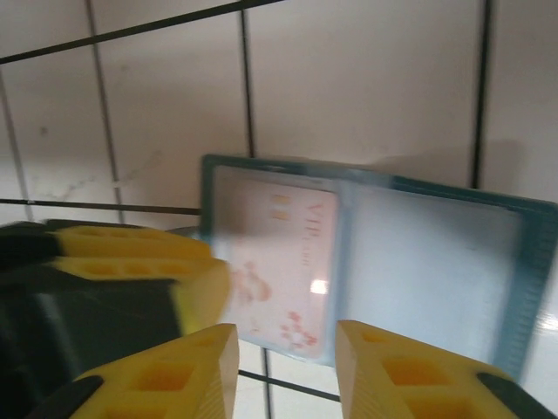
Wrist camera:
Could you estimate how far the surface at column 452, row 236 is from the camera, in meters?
The surface at column 452, row 236 sits about 0.137m away.
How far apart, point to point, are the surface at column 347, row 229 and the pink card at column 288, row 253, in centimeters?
Around 3.2cm, point to point.
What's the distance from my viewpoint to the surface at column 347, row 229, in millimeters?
Around 153mm.
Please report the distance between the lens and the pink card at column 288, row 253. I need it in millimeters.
Maybe 168mm.
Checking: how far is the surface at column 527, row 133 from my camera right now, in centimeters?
It's roughly 12.6cm from the lens.
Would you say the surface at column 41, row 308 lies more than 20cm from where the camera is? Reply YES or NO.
NO
